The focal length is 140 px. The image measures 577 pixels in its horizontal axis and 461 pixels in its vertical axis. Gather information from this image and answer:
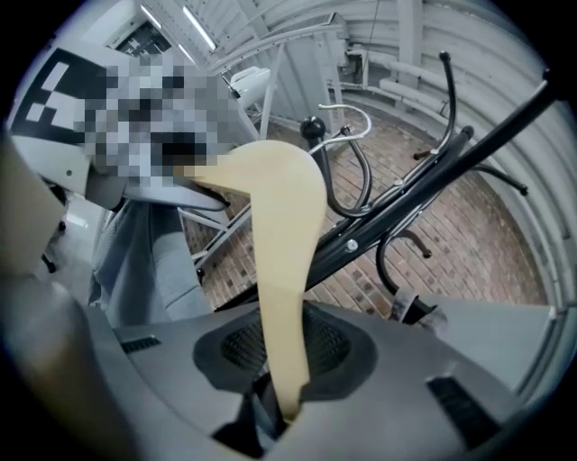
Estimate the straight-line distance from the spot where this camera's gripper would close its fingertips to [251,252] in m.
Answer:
0.707

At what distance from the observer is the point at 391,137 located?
0.691 m

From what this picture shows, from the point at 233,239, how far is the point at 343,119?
0.989 m

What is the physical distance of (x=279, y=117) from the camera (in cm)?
100.0

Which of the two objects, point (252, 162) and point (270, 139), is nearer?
point (252, 162)

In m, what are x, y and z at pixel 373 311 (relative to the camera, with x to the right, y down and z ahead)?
(0.364, 0.352, 0.481)

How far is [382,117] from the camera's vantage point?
76.4cm

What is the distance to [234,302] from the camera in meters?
0.190

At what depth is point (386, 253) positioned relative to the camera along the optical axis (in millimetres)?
539

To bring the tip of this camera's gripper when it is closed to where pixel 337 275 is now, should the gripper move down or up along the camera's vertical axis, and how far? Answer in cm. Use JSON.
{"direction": "down", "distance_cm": 15.3}

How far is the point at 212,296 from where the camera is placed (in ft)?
2.529

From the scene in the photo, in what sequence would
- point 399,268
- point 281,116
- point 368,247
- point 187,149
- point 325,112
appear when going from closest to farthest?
1. point 187,149
2. point 368,247
3. point 399,268
4. point 325,112
5. point 281,116

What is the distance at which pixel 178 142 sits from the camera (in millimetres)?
89

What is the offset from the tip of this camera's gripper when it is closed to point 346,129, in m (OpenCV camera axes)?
(0.128, -0.268, 0.130)

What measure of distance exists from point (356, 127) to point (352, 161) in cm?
36.8

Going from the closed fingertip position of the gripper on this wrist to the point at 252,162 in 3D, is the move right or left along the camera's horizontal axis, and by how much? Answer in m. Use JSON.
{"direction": "left", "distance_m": 0.021}

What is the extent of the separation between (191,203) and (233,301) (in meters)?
0.162

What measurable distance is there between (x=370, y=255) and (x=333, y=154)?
2.142 feet

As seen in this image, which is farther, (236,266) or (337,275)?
(236,266)

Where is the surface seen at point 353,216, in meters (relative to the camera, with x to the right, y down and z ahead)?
(0.068, -0.015, 0.135)

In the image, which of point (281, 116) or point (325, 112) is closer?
point (325, 112)

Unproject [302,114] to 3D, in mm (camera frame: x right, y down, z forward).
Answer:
(91, -800, 771)

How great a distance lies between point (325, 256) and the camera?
14.3cm

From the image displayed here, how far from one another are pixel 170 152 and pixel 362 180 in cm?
80.5

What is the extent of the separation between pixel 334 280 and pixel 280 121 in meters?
1.307

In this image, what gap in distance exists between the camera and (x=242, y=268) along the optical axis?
2.492ft

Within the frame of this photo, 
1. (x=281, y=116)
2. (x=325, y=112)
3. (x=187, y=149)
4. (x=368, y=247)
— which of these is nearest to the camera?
(x=187, y=149)
